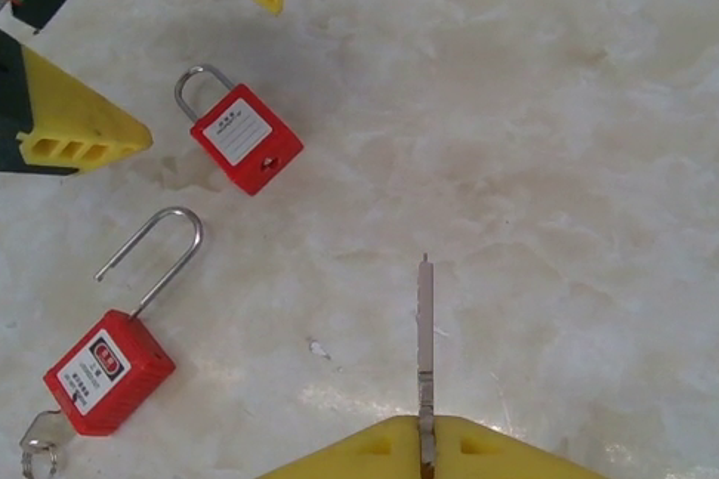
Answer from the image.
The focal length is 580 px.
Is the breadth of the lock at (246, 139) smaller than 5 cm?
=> yes
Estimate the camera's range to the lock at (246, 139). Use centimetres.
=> 29.3 cm
